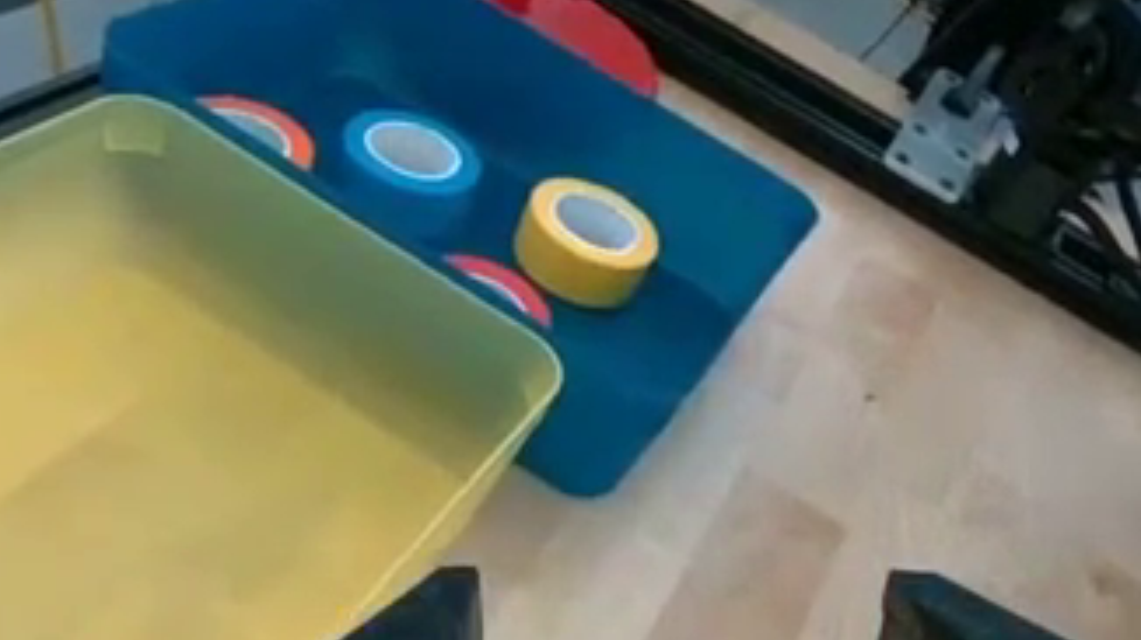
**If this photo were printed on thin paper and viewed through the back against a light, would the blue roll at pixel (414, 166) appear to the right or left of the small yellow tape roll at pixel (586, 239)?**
right

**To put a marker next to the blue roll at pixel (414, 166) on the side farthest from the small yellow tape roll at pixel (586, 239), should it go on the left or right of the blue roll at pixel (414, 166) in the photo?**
left

